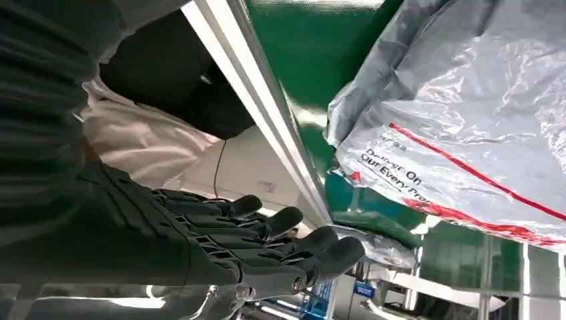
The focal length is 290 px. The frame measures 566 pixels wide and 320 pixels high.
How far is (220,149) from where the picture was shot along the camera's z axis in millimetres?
1047
